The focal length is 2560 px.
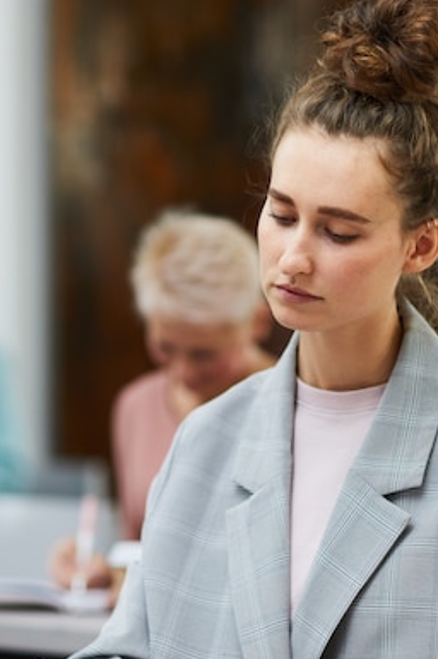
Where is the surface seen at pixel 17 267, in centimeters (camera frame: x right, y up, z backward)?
(-74, 23, -941)

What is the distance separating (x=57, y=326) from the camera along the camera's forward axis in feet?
30.7

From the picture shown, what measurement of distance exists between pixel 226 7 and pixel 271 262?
7018 mm

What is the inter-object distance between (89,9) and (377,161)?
6.76m

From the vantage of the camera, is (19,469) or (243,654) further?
(19,469)

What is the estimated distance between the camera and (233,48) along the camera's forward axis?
9728 mm

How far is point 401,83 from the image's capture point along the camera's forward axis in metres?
2.83

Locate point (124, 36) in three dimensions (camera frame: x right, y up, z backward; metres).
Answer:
(-0.35, 1.09, -9.50)

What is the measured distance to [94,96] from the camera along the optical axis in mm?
9430

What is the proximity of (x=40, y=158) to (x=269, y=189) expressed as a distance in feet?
21.9

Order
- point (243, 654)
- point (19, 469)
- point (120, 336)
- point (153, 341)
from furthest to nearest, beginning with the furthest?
point (120, 336) → point (19, 469) → point (153, 341) → point (243, 654)

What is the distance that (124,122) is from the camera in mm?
9489

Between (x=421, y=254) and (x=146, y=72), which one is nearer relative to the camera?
(x=421, y=254)

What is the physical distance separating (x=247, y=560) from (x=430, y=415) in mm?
259

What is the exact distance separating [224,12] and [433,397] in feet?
22.8

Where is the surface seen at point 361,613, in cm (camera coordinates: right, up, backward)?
(15, -30, -272)

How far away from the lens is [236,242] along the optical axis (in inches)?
196

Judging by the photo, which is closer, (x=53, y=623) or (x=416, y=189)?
(x=416, y=189)

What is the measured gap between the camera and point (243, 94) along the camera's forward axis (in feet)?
32.0

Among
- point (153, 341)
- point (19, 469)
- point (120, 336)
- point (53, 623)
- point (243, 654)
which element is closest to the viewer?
point (243, 654)

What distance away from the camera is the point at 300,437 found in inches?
116

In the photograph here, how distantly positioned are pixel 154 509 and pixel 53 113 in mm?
6464

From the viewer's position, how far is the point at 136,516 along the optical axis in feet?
17.1
